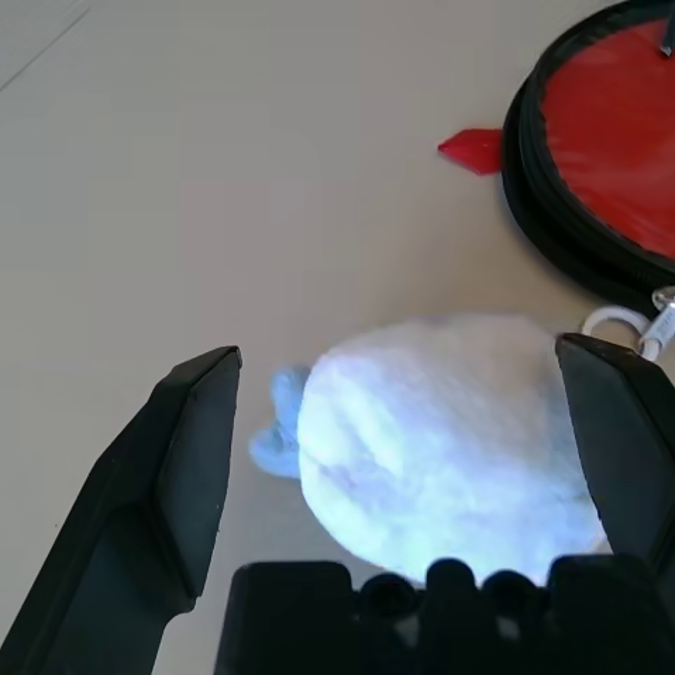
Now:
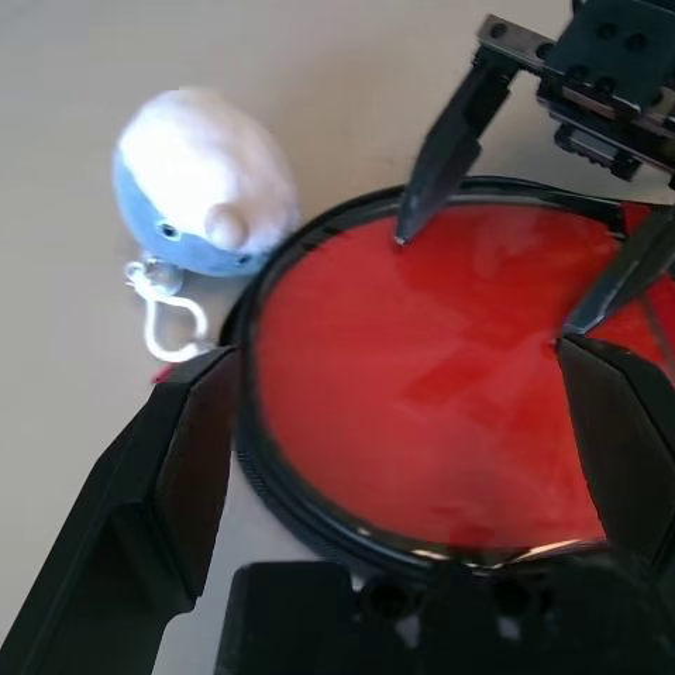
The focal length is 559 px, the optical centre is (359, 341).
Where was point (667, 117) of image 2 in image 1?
out of view
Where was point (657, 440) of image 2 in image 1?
on the gripper
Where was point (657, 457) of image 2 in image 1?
on the gripper
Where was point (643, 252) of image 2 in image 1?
out of view
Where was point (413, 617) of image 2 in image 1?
on the gripper
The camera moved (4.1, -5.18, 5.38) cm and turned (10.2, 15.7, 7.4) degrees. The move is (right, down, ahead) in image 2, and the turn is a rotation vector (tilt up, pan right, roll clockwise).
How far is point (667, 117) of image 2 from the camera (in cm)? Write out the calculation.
Same point in image 1: out of view, so can't triangulate
Depth ≈ 17.6 cm
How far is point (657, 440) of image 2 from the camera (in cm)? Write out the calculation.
Same point in image 1: it moves with the camera, so can't triangulate
Depth ≈ 7.7 cm
